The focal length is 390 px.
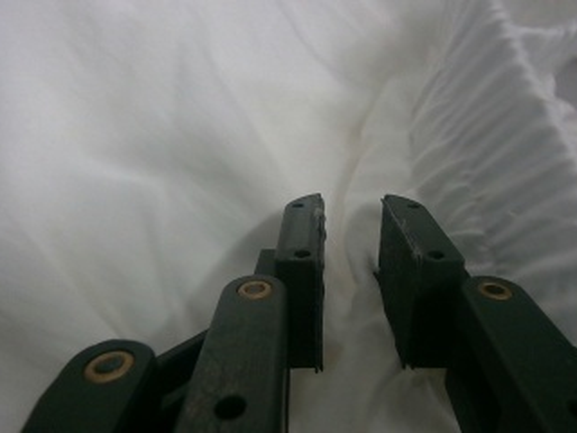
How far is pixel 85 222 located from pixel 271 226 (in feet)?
0.204

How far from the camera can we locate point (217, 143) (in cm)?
14.7

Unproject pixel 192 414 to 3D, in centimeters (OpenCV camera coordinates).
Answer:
(-1.2, 2.5, 4.9)

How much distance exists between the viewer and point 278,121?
168mm

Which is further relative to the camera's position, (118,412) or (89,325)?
(89,325)

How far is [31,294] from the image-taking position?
0.124m

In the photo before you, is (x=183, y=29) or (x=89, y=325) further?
(x=183, y=29)

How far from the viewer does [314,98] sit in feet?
0.588

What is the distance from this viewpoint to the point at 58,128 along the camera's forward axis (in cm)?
14.7

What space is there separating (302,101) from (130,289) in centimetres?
10.9

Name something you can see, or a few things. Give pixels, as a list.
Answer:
- pleated band [491,170]

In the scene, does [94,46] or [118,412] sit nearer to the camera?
[118,412]

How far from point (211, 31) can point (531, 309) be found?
16.9 cm

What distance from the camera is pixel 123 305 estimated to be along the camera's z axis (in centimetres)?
10.9

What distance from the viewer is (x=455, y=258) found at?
7.5 centimetres

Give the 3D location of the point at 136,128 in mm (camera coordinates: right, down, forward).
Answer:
(-57, -33, 152)

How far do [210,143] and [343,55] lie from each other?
0.289 feet

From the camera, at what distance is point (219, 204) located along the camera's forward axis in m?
0.134
